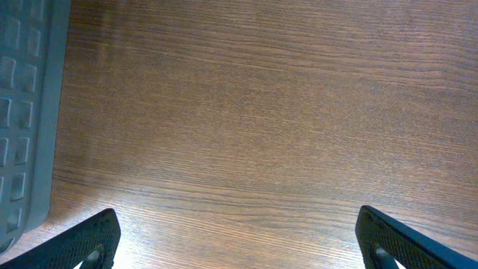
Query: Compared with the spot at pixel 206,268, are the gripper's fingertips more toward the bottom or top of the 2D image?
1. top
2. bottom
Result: 1. top
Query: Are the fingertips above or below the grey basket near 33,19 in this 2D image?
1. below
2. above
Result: 1. below
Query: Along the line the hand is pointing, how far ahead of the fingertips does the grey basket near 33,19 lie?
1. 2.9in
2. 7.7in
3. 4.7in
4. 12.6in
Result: 2. 7.7in
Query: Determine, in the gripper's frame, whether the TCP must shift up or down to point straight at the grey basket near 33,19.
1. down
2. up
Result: 2. up
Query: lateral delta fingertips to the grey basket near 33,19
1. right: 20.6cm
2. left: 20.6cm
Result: 2. left: 20.6cm
